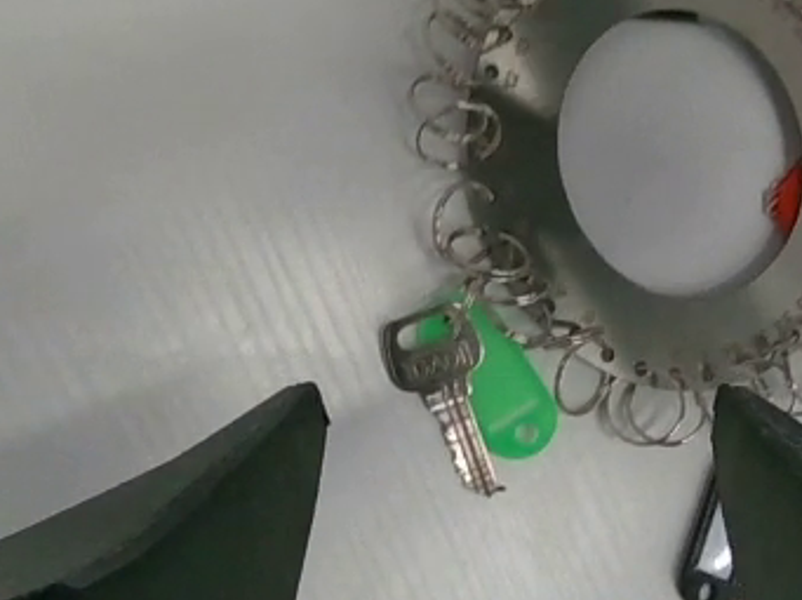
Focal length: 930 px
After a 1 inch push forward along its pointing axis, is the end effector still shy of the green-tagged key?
yep
